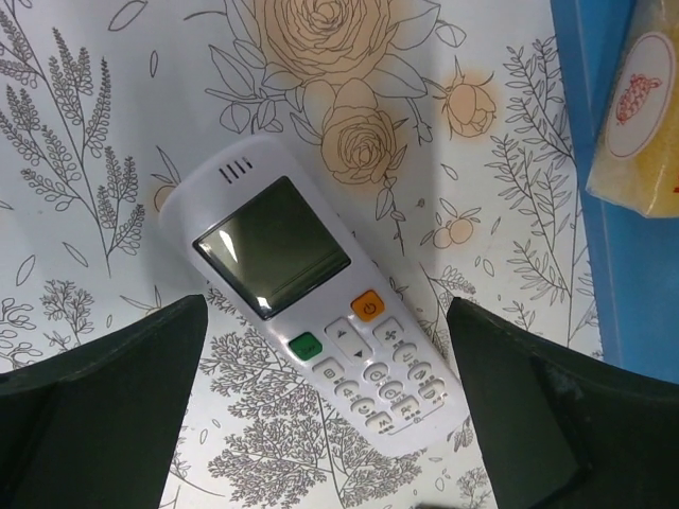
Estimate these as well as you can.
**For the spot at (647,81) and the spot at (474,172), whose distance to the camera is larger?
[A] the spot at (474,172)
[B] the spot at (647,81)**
A

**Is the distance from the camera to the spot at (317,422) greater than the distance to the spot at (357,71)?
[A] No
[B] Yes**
B

